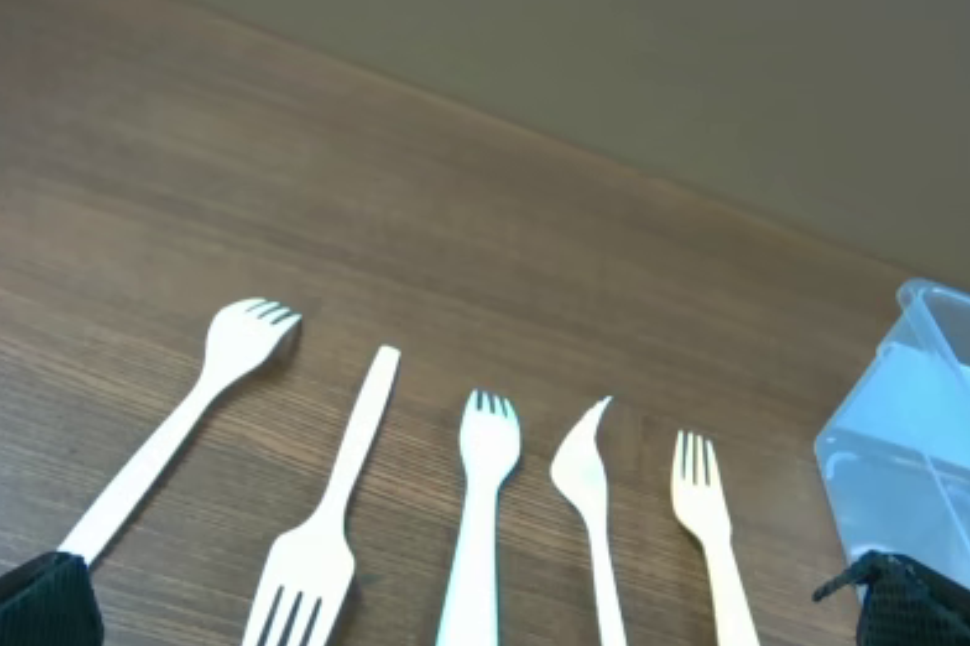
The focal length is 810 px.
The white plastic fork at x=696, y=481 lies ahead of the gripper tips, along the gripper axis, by 22cm.
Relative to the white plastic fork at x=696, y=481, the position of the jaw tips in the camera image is lower.
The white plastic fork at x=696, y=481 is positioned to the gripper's right.
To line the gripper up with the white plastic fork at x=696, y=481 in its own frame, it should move 10cm to the right and 16cm down.
